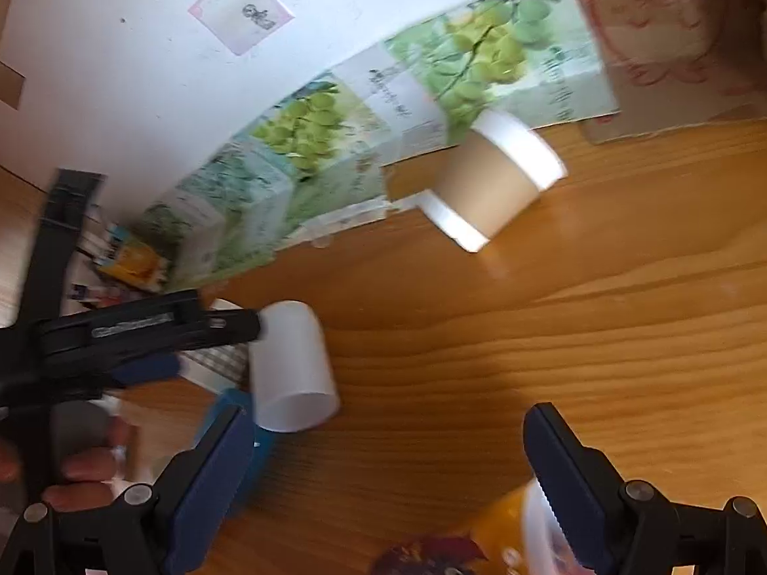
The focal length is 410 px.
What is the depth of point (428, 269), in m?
0.302
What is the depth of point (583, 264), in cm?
23.0
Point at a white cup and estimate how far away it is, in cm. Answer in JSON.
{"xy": [293, 362], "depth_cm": 28.0}
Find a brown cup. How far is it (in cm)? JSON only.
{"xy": [490, 185], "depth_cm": 23.4}
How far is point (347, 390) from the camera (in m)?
0.302
